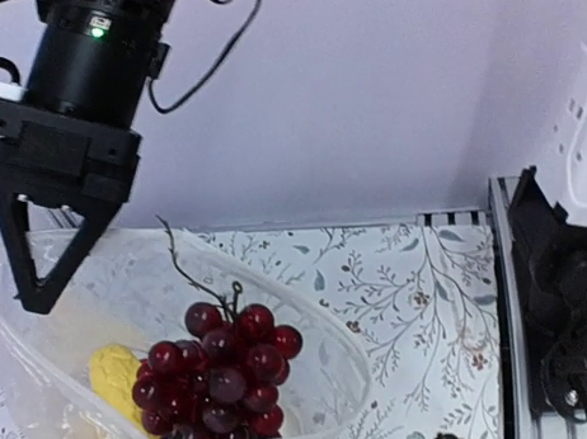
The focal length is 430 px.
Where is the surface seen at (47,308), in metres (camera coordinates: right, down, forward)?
(-0.125, 0.044, 0.193)

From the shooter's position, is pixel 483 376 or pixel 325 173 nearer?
pixel 483 376

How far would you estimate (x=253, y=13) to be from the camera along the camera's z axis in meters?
0.439

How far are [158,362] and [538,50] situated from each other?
462mm

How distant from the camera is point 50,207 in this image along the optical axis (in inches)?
6.77

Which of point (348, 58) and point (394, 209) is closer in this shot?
point (348, 58)

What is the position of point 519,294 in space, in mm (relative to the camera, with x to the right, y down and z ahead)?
(217, 71, 373)

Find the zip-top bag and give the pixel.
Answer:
(336,374)

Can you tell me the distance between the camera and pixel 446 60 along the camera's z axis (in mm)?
430

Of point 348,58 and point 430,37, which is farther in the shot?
point 348,58

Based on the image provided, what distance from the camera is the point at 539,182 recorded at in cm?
26.8

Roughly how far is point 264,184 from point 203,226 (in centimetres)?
14.5

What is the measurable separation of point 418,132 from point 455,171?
7.4cm

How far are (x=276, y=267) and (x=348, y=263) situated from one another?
0.287ft

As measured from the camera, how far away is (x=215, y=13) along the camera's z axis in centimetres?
44.8

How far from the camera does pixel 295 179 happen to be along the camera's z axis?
1.917ft

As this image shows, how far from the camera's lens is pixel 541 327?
326 millimetres

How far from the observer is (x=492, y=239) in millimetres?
446
